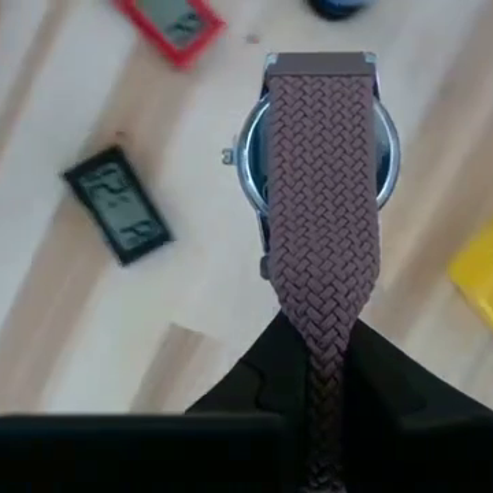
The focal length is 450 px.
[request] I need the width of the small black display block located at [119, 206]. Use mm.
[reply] 30 mm
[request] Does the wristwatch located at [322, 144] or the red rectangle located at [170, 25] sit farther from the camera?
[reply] The red rectangle
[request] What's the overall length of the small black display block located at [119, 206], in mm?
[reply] 61 mm
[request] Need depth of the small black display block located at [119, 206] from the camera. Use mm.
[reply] 245 mm
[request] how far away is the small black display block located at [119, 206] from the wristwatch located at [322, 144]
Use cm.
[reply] 18.0 cm
